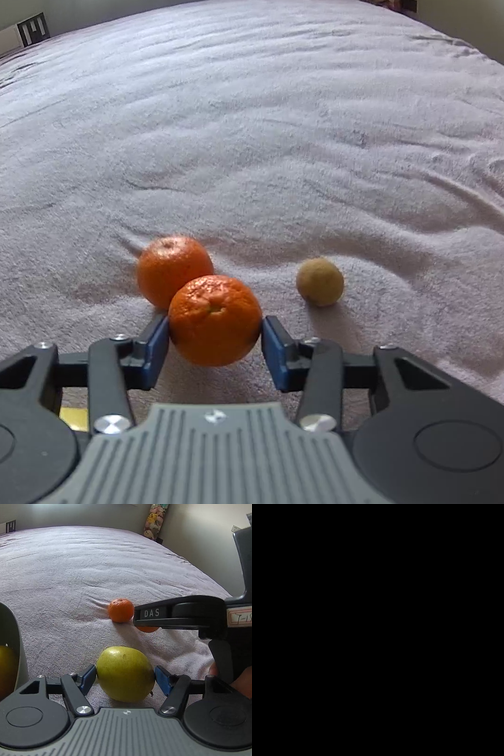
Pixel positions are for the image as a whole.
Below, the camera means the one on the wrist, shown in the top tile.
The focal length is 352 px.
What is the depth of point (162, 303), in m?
0.206
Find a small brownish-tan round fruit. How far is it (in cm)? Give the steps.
Pixel: (320, 282)
Edge pixels: (300, 265), (338, 299)
Span in pixels = sqrt((338 - 300)^2 + (299 - 265)^2) = 51 px
Real span ≈ 2.9 cm
Distance from the camera = focal length * real span / span in pixels = 352 * 2.9 / 51 = 20.0 cm
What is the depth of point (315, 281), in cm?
18.8
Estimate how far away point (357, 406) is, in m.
0.142
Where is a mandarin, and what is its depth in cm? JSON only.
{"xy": [214, 320], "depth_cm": 12.3}
